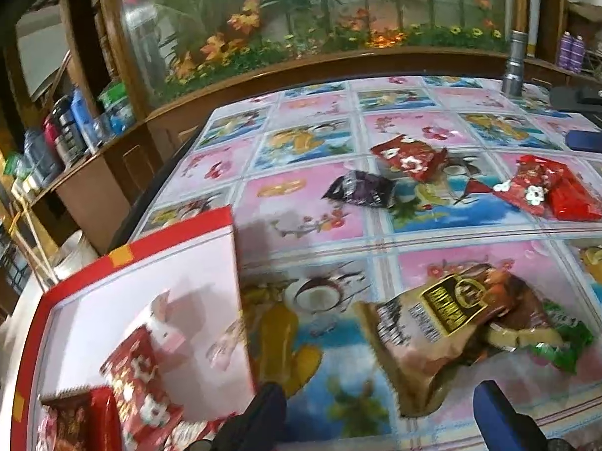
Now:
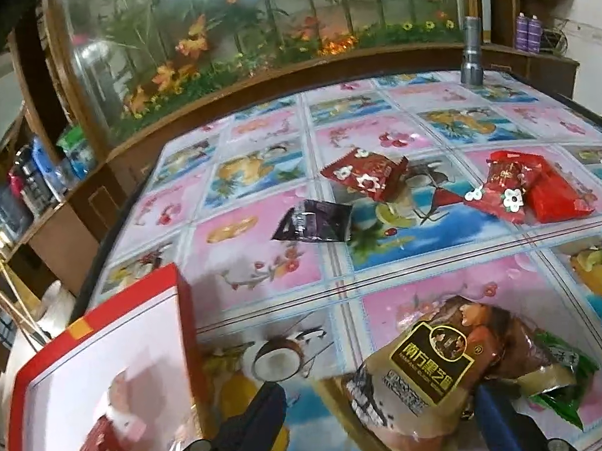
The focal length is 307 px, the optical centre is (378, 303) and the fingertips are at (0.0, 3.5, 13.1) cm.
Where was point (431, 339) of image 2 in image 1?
[457, 288]
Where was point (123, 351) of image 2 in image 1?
[166, 277]
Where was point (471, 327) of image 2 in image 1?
[492, 284]
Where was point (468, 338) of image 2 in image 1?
[487, 291]
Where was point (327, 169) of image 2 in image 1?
[375, 148]
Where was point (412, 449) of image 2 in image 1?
[420, 365]
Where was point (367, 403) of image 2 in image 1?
[391, 326]
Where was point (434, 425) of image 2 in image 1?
[443, 349]
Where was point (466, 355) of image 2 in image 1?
[482, 302]
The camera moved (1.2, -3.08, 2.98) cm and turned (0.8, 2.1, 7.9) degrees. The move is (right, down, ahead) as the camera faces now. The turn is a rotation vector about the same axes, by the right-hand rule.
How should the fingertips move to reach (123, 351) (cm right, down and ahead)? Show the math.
In image 1: (166, 277)
Lens distortion: too large to triangulate
Depth ≈ 17.9 cm
Right of the camera ≈ -20.3 cm
Down from the camera ≈ 3.8 cm
Offset = (right, down, depth) − fingertips = (-20.3, 3.8, 17.9) − (0.0, 3.5, 13.1) = (-20.3, 0.3, 4.8) cm
Between the fingers? no
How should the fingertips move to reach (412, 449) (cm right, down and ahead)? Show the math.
In image 1: (420, 365)
Lens distortion: too large to triangulate
Depth ≈ 12.0 cm
Right of the camera ≈ 1.4 cm
Down from the camera ≈ 6.2 cm
Offset = (right, down, depth) − fingertips = (1.4, 6.2, 12.0) − (0.0, 3.5, 13.1) = (1.4, 2.7, -1.1) cm
Between the fingers? no
